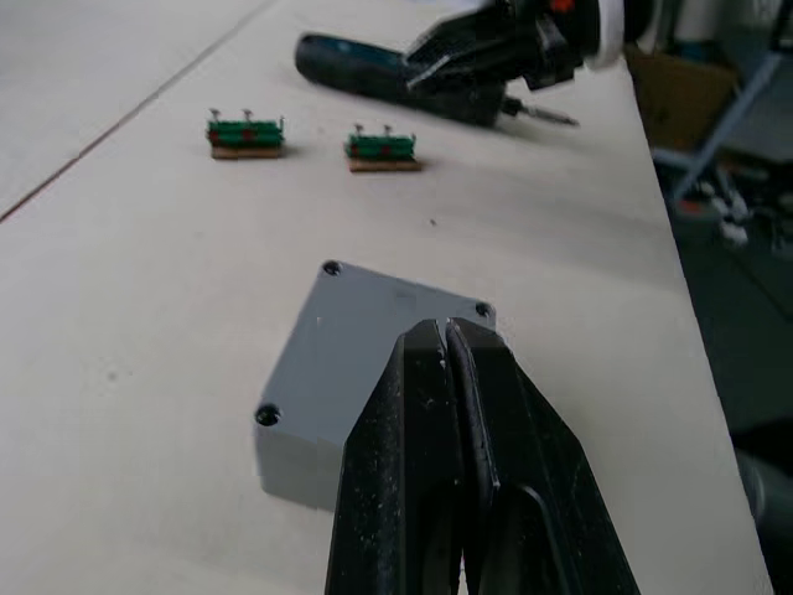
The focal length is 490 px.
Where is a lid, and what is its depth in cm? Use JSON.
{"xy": [372, 336], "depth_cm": 17.5}
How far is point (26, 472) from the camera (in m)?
0.174
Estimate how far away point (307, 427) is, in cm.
14.8
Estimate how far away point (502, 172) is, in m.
0.357
